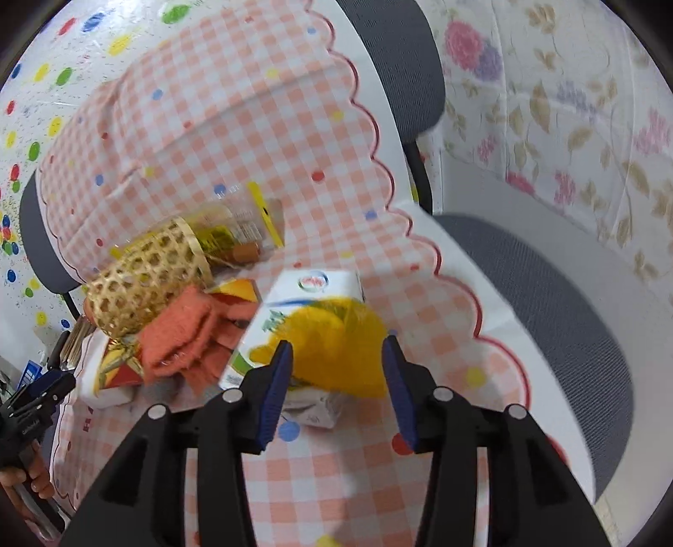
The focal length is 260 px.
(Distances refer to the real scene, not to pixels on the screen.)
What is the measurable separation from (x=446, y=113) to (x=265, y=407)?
24.97 inches

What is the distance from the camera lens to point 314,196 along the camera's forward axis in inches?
11.84

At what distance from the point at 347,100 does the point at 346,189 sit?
109mm

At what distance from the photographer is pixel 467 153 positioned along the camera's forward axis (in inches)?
18.29

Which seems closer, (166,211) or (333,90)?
(333,90)

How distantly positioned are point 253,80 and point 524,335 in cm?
34.4

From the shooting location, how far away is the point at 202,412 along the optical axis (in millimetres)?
67

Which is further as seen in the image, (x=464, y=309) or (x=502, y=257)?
(x=502, y=257)

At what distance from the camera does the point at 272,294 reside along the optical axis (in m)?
0.187

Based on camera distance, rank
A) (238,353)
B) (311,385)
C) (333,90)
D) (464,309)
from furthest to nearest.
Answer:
(333,90) → (464,309) → (238,353) → (311,385)

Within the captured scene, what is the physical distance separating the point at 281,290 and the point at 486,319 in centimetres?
15.1

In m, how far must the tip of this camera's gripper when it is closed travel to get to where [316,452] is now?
0.065

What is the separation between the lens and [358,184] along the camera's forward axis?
295 mm

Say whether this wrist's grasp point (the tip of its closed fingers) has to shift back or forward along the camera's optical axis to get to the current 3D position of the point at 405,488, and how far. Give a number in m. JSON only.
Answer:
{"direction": "back", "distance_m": 0.026}

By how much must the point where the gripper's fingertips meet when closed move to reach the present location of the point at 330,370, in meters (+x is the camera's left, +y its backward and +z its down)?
(0.004, -0.001, 0.008)

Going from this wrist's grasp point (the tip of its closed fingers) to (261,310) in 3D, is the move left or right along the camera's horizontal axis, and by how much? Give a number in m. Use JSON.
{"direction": "left", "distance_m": 0.054}

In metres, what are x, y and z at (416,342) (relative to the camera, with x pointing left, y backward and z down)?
(-0.056, -0.171, 0.041)

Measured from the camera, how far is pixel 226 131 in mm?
234

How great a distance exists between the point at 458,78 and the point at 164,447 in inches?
24.64

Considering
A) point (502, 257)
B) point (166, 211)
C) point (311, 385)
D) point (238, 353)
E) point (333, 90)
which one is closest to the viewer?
point (311, 385)

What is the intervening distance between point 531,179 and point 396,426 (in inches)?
17.99

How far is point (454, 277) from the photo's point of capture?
201mm

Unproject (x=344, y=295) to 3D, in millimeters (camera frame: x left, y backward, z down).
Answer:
(-6, -170, 7)

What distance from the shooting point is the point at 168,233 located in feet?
0.705

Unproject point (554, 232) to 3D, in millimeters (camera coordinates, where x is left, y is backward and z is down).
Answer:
(-385, -328, -90)

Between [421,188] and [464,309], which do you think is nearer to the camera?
[464,309]

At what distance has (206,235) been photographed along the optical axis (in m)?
0.289
